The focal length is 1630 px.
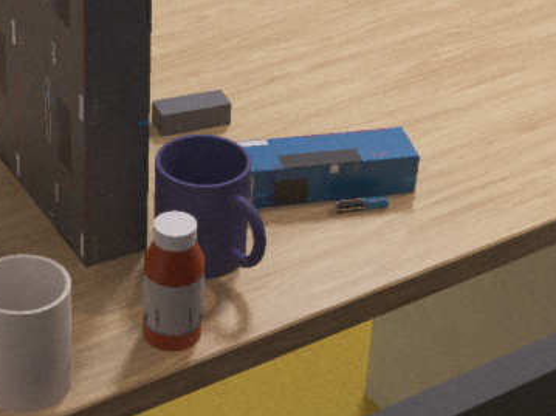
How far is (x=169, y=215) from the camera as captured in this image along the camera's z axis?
1142mm

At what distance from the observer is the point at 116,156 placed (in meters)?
1.21

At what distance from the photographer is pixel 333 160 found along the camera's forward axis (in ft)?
4.35

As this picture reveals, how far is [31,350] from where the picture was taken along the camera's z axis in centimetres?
108.1

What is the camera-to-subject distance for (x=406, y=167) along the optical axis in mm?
1342

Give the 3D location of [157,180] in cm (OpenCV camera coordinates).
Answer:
(-9.1, -2.1, 122.0)

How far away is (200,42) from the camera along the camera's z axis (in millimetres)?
1548

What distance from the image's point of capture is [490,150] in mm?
1421

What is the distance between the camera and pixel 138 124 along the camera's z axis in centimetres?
119.9

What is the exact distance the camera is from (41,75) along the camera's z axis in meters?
1.23
